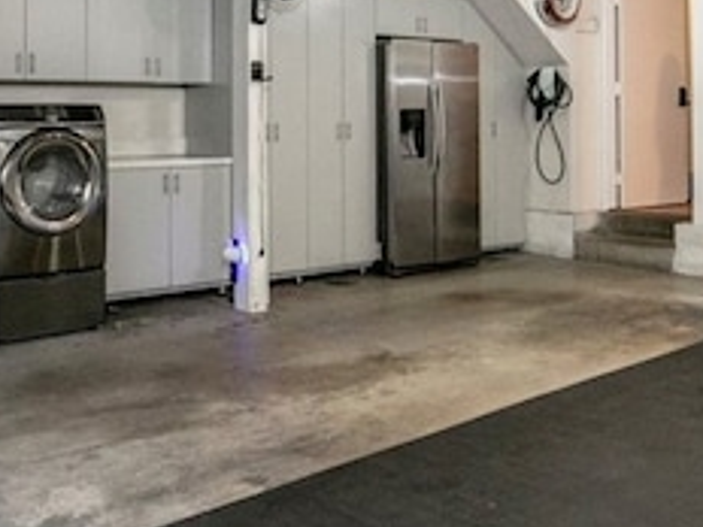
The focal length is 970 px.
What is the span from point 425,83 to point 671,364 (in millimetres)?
3552

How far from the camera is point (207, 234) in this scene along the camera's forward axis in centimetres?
675

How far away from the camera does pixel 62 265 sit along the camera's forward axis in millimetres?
5624

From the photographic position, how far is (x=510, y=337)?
5.65 m

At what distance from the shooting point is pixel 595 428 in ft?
13.1

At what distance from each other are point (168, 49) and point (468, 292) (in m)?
2.74

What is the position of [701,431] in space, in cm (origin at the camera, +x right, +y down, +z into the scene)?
(141, 68, 393)

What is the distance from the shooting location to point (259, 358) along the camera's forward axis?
519cm

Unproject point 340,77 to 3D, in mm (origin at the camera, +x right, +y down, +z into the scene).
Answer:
(-86, -1437, 7471)

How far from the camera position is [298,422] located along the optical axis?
162 inches

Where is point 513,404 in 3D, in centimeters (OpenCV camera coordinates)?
(72, 63, 435)

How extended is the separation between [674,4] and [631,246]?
8.85 feet

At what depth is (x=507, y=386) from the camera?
4648mm

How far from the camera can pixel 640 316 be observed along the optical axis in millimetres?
6229

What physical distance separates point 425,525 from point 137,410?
172 cm

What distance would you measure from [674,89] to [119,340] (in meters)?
6.36

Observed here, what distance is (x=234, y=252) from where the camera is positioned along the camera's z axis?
6.61 meters
